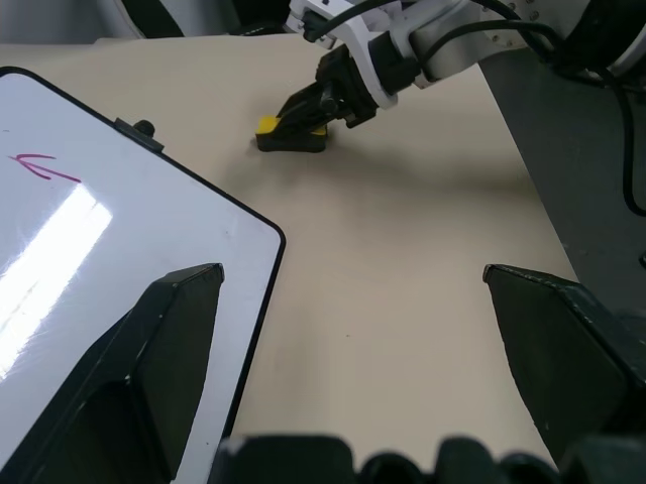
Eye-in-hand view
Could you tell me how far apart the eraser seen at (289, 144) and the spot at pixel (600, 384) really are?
About 338 mm

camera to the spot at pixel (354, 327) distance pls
About 237 mm

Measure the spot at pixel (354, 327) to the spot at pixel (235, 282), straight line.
About 76 mm

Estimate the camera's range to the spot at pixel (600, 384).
About 63 mm

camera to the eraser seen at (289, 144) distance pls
About 371 mm

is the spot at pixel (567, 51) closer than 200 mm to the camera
No

